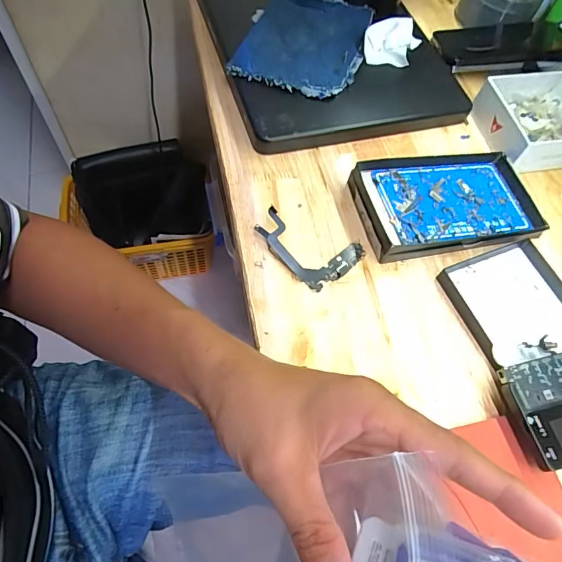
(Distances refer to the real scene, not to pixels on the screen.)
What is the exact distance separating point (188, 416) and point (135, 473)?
0.229 feet

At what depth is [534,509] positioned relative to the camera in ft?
0.552

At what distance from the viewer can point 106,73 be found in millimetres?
812

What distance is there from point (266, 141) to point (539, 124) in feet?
0.986

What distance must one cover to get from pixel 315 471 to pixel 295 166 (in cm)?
31.6

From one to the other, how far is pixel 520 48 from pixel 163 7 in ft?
1.923

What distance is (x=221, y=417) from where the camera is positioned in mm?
204

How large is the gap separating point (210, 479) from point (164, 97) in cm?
78.9

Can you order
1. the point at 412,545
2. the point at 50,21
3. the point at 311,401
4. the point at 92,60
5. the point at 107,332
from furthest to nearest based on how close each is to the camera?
the point at 92,60 > the point at 50,21 > the point at 107,332 > the point at 311,401 > the point at 412,545

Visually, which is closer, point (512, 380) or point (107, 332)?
point (107, 332)

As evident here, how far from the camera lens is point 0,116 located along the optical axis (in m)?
1.397

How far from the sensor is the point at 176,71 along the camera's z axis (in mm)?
856

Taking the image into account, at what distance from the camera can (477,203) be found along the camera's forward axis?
0.416m

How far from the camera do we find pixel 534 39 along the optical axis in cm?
56.2

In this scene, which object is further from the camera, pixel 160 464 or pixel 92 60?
pixel 92 60

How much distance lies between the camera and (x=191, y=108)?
3.013ft

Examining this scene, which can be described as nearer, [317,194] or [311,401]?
[311,401]

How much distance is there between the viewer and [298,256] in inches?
15.02

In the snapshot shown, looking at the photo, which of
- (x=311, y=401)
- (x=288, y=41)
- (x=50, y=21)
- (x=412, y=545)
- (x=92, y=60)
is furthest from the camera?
(x=92, y=60)

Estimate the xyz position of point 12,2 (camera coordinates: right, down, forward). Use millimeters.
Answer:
(-424, -440, 667)

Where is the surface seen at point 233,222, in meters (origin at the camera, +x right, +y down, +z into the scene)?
(-0.045, -0.055, 0.394)

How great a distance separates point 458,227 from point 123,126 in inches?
30.40

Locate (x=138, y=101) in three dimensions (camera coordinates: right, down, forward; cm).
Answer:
(-29.7, -37.4, 88.1)
